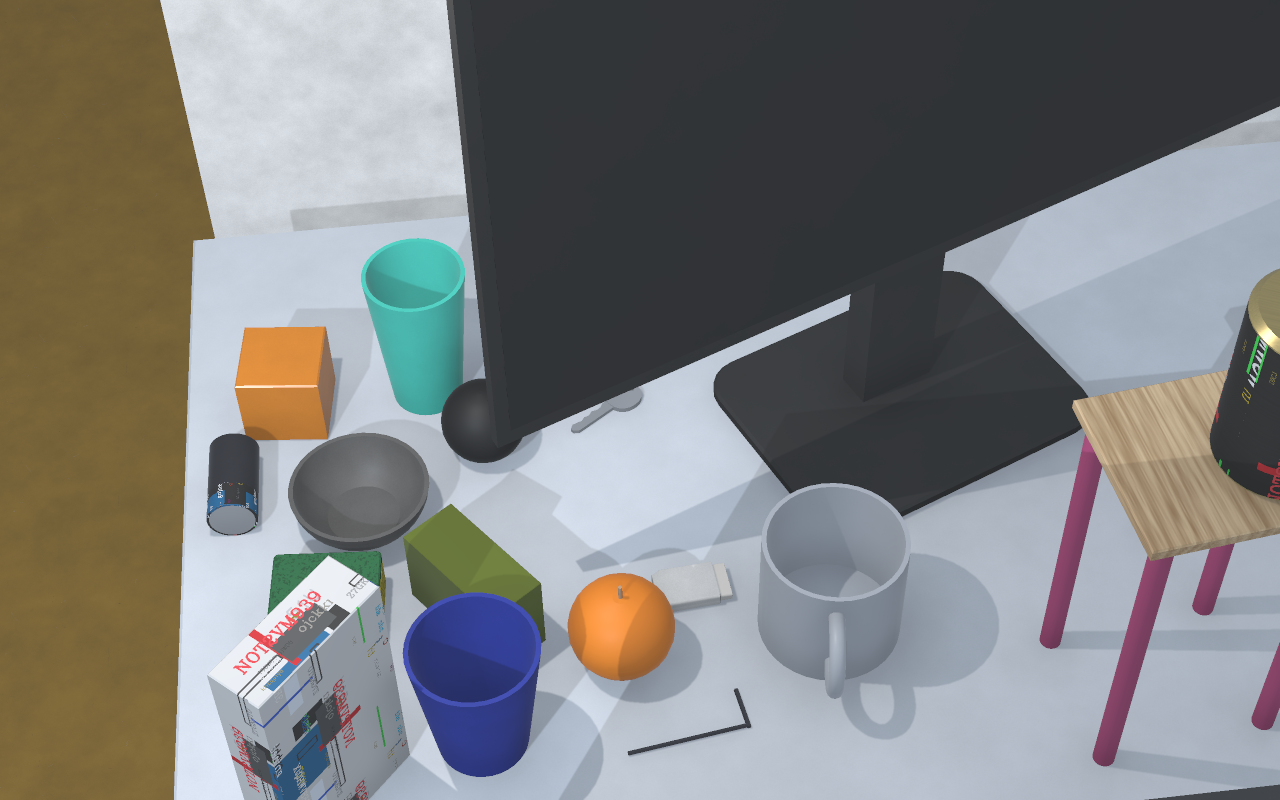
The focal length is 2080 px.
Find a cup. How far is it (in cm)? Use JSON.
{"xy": [475, 668], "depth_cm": 125.6}
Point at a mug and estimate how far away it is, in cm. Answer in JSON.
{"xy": [832, 562], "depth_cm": 133.7}
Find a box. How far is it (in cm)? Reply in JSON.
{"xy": [314, 694], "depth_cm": 111.8}
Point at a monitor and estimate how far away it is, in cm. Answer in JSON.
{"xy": [810, 196], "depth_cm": 122.6}
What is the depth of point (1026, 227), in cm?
154.8
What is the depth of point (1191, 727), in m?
1.258
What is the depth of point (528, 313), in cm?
116.5
